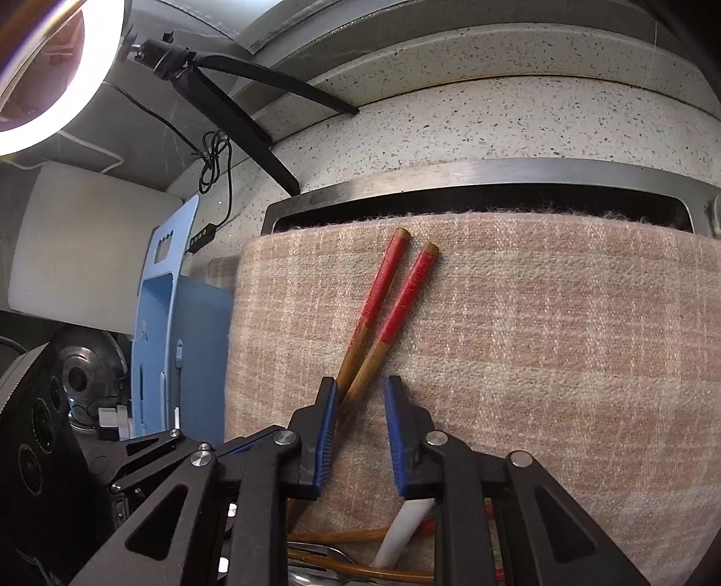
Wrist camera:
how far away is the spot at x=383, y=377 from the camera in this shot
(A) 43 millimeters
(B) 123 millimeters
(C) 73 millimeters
B
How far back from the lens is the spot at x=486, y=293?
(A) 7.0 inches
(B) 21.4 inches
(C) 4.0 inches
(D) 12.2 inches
C
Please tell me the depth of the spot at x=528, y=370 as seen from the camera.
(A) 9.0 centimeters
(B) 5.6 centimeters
A
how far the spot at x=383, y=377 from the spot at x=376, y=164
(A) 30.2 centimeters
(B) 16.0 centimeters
B
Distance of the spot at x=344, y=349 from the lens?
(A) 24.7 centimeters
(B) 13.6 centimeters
B
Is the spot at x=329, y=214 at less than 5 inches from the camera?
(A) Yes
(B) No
B
